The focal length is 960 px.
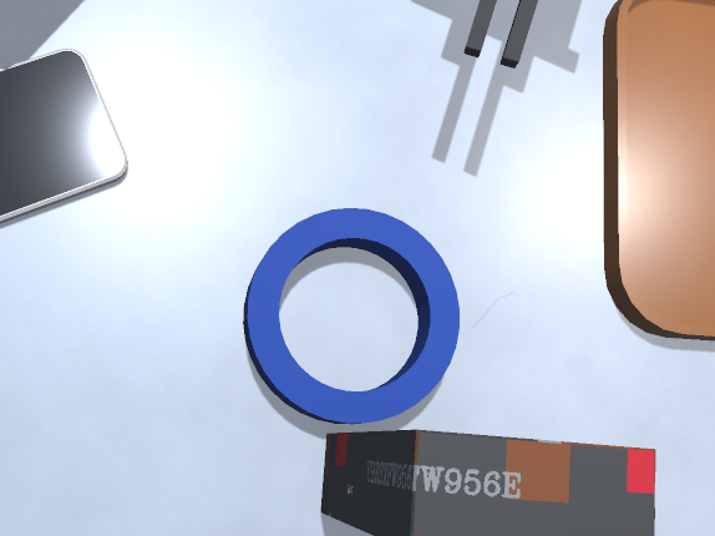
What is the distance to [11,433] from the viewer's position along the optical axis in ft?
1.490

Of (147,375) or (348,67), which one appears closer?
(147,375)

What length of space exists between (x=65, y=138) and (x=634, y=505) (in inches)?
12.42

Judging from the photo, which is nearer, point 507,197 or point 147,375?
point 147,375

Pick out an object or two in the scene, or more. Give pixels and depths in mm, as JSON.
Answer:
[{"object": "box", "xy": [493, 495], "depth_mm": 318}]

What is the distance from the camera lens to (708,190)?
549 millimetres

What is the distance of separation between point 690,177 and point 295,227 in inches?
9.19

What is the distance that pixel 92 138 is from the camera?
0.478 metres

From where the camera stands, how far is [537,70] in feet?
1.783

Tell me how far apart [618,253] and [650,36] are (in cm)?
13.7

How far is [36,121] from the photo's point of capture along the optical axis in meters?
0.474

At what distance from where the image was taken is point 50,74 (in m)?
0.479

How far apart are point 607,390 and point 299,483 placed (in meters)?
0.173

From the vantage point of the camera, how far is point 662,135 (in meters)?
0.549

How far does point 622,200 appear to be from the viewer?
1.707ft

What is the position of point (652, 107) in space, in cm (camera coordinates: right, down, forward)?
(16.8, -9.1, 55.1)

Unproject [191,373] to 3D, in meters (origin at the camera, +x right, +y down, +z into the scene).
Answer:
(-0.082, 0.052, 0.476)
